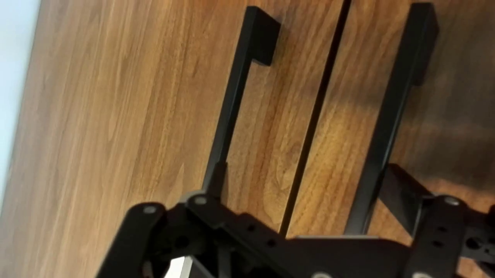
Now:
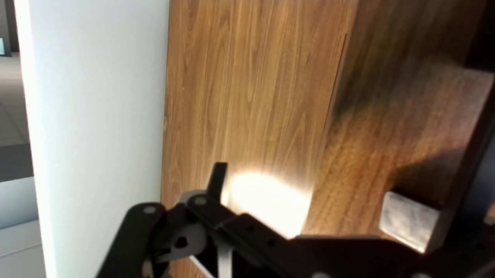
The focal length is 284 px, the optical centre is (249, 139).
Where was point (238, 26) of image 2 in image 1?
[109, 22]
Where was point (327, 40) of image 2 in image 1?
[226, 35]
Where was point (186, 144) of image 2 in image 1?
[28, 205]
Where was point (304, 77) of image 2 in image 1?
[187, 101]
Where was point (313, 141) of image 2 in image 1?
hidden
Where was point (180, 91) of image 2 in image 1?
[33, 121]
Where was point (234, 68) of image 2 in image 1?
[97, 85]
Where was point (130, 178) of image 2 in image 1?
out of view
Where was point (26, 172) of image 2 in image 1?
out of view
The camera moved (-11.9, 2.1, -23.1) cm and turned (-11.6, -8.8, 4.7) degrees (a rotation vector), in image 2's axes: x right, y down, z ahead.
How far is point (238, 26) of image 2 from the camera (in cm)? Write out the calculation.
Match in image 1: (109, 22)
Lens distortion: small
Without the rotation = (109, 22) rotated by (11.6, 8.8, -4.7) degrees = (137, -30)
Disparity in x = 137 − 238 = -101 px
Pixels from centre = 137 − 249 = -112 px
Depth = (focal length × move right − pixels from centre × move ahead) / disparity = (284 × (-11.9) − (-112) × (-23.1)) / (-101) = (-3379.6 − 2587.2) / (-101) = -5966.8 / (-101) = 59.1 cm
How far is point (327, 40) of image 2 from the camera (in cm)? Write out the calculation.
Match in image 1: (226, 35)
Lens distortion: small
Without the rotation = (226, 35) rotated by (11.6, 8.8, -4.7) degrees = (258, -35)
Disparity in y = -35 − 40 = -75 px
Pixels from centre = -35 − 139 = -174 px
Depth = (focal length × move down − pixels from centre × move ahead) / disparity = (284 × 2.1 − (-174) × (-23.1)) / (-75) = (596.4 − 4019.4) / (-75) = -3423 / (-75) = 45.6 cm
